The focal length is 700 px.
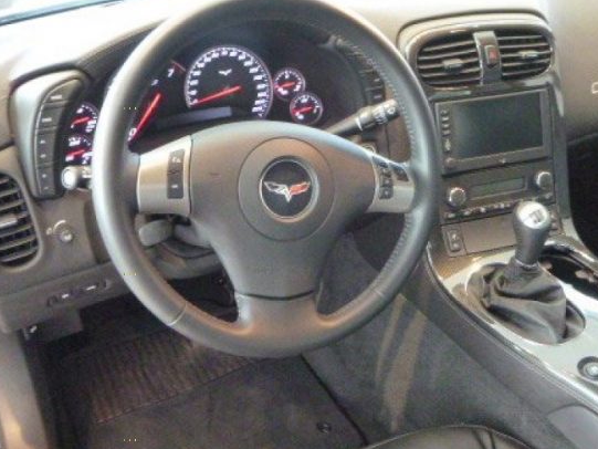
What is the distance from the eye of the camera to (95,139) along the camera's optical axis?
0.91 m

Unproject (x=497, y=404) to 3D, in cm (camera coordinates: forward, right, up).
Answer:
(131, 38, -34)

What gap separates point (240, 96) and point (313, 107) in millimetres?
152

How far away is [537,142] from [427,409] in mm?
625

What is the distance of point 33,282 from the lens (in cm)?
127

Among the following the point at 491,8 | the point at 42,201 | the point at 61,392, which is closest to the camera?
the point at 42,201

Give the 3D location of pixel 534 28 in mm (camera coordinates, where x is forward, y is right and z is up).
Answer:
(1444, 497, 414)

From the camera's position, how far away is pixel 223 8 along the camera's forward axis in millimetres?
904

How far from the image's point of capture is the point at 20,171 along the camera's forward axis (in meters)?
1.18

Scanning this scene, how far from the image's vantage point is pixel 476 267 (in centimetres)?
139

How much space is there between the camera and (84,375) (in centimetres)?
181

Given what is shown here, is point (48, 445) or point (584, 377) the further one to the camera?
point (48, 445)

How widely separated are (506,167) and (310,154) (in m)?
0.62

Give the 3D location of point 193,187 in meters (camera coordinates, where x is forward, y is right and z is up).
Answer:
(0.96, -0.14, 0.05)

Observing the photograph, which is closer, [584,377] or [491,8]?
[584,377]

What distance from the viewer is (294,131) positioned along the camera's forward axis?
39.6 inches

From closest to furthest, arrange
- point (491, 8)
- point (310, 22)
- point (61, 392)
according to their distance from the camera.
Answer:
point (310, 22) → point (491, 8) → point (61, 392)

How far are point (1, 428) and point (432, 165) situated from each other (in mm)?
961

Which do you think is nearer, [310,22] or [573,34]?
[310,22]

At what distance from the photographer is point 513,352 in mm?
1204

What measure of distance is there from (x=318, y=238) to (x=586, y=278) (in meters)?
0.63

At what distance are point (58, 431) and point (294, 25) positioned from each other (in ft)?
3.24

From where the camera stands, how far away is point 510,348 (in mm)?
1209
